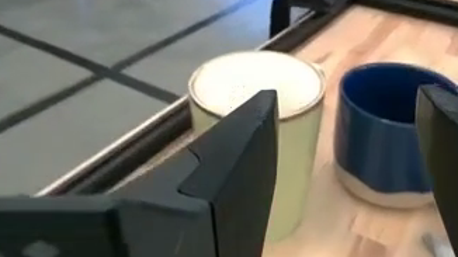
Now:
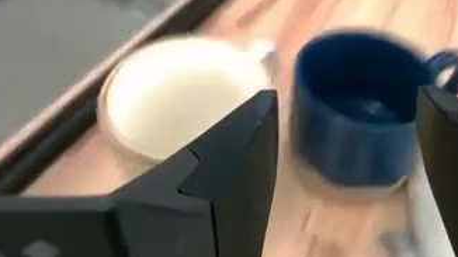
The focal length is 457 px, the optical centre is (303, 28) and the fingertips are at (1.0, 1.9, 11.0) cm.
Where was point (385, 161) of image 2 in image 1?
[418, 172]
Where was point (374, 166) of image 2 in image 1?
[409, 176]
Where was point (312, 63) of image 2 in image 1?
[353, 87]
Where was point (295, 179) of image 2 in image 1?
[342, 188]
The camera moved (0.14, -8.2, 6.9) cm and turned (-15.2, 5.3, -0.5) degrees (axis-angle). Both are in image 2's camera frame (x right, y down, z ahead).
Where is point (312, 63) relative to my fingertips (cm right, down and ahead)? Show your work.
In image 1: (353, 87)
Lens distortion: small
Corrected for the turn = (353, 87) rotated by (15.2, -5.3, 0.5) degrees = (310, -35)
Disparity in y = -35 - 63 = -98 px
Pixels from centre = -35 - 28 = -63 px
Depth = (focal length × move down - pixels from centre × move ahead) / disparity = (457 × (-8.2) - (-63) × 6.9) / (-98) = (-3747.4 - (-434.7)) / (-98) = -3312.7 / (-98) = 33.8 cm
Right of the camera = (x - centre x) × depth / focal length = (312 - 303) × 33.8 / 457 = 0.7 cm
Down from the camera = (y - centre y) × depth / focal length = (63 - 28) × 33.8 / 457 = 2.6 cm
Offset = (right, down, depth) - fingertips = (0.7, 2.6, 33.8) - (1.0, 1.9, 11.0) = (-0.3, 0.7, 22.8) cm
Between the fingers? no
